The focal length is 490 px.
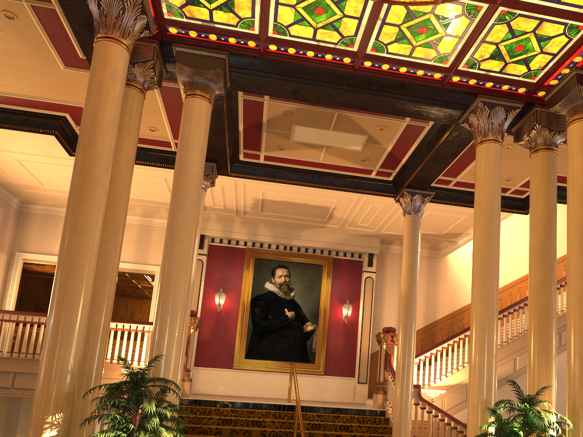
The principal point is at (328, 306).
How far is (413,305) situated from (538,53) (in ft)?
15.5

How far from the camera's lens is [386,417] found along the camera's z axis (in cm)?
1016

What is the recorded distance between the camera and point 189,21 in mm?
6024

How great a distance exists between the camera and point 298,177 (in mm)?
9980

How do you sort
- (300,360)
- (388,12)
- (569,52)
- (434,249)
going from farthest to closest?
(434,249) > (300,360) > (569,52) > (388,12)

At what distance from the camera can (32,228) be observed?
1349cm

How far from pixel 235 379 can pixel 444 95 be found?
30.3 ft

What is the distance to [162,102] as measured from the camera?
7848mm

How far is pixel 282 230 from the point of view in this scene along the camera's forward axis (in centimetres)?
1401

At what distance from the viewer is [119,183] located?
19.1 feet

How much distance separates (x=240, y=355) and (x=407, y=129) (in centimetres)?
785

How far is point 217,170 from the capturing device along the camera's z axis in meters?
9.56

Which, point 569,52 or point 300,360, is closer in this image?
point 569,52

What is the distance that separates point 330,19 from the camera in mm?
5829

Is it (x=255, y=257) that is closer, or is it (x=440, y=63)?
(x=440, y=63)

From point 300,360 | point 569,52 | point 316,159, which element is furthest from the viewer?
point 300,360

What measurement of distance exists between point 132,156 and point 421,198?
570 centimetres

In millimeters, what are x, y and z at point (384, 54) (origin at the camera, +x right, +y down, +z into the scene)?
(651, -3252, 6377)

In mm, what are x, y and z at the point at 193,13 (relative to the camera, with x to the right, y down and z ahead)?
(-1674, -3484, 5888)

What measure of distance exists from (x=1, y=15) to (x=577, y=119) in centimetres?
726

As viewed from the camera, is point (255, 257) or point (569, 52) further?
point (255, 257)

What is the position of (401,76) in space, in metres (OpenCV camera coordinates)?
(0.92, -3.15, 6.76)

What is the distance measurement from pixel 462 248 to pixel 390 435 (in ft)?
26.4
